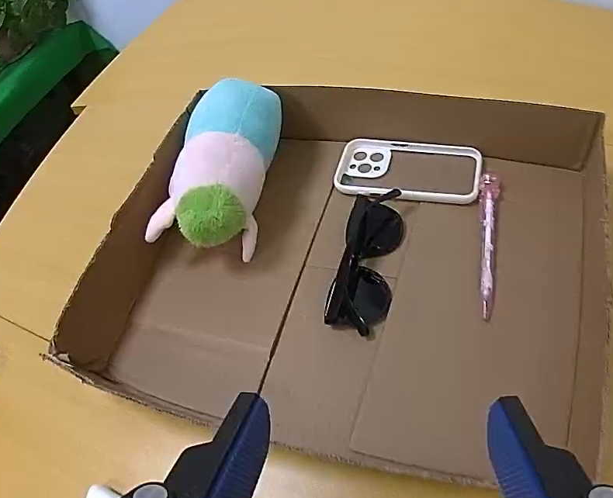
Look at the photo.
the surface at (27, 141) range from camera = 116 cm
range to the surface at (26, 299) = 51 cm
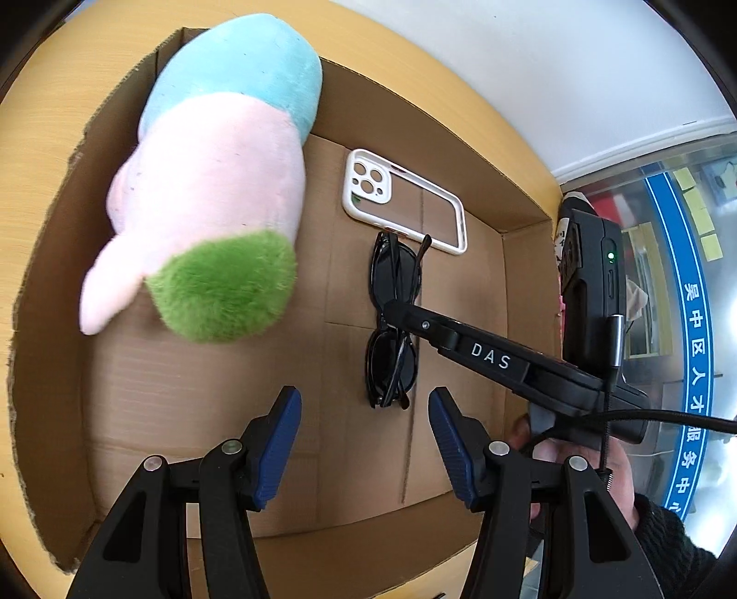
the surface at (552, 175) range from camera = 68 cm
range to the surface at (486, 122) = 44 cm
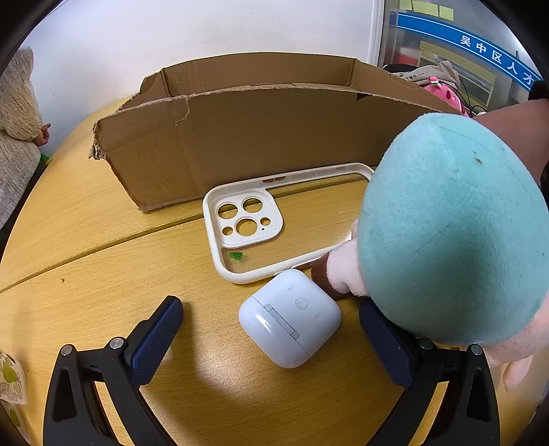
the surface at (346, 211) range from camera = 16 cm
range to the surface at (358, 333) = 11 cm
